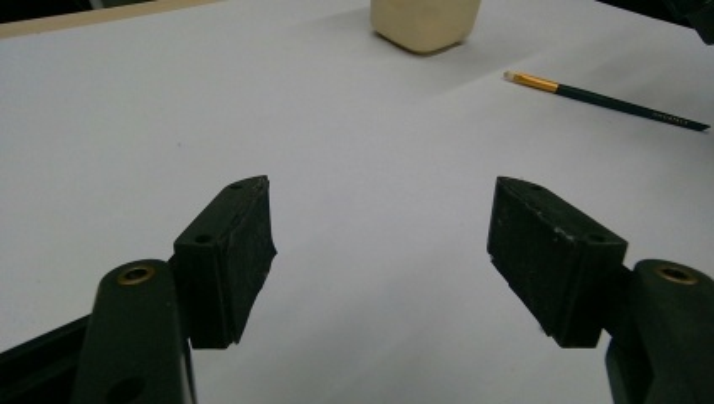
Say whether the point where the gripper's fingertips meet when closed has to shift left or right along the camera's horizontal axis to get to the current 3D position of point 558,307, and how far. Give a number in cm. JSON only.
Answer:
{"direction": "right", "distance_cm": 3.3}

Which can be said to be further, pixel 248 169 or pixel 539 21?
pixel 539 21

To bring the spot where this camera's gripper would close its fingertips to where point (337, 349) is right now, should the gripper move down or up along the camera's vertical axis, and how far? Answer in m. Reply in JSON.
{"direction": "down", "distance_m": 0.051}

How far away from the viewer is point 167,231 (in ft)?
0.59

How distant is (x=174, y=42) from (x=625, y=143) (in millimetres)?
375

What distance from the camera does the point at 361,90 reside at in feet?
0.94

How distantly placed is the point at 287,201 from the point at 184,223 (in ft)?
0.17

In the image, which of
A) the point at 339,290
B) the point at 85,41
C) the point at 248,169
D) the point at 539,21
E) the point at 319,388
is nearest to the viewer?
the point at 319,388

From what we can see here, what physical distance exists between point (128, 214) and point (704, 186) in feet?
1.12

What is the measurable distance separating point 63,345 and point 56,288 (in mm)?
119

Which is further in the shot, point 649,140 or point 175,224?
point 649,140

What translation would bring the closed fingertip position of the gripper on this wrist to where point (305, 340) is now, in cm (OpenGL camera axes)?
(-3.0, -4.8, -3.3)

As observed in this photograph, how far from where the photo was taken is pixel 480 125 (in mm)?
263

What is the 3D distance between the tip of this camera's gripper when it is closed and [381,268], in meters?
0.07

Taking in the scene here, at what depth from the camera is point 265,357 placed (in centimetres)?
14.1

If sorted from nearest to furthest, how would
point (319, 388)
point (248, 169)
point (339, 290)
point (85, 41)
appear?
point (319, 388) < point (339, 290) < point (248, 169) < point (85, 41)

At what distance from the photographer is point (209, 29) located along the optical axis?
0.35 meters

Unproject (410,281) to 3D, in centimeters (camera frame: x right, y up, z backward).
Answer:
(2.4, -3.7, -16.9)

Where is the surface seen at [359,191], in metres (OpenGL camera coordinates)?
(0.001, 0.006, -0.209)

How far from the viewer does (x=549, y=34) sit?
393 millimetres

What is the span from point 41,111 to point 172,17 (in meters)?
0.18

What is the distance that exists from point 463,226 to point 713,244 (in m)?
0.14

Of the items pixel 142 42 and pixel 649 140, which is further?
pixel 142 42

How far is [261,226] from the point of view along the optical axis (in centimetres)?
9.5

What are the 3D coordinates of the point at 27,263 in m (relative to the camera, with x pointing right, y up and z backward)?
(-0.147, -0.027, -0.162)

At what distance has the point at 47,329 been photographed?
0.14 meters

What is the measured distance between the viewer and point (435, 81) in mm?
304
